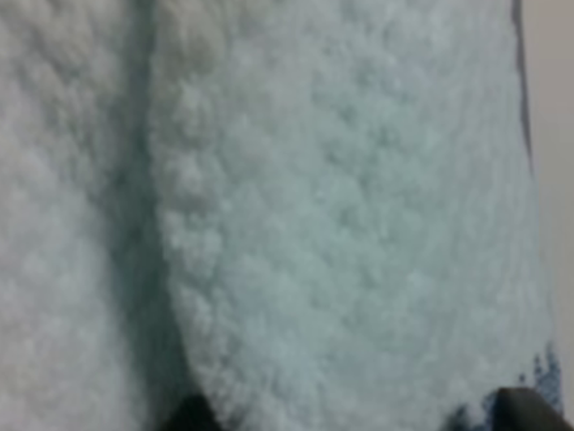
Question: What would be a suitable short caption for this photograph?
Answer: Close-up of pale, fluffy fabric

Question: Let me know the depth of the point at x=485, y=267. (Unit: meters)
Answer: It's about 0.125 m away.

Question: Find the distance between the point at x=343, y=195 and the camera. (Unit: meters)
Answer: That's 0.110 m.

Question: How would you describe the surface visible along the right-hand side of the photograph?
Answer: A plain, light greyish-beige surface

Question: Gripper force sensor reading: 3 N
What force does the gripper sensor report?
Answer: 3 N

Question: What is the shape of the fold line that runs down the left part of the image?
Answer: Long and gently curved

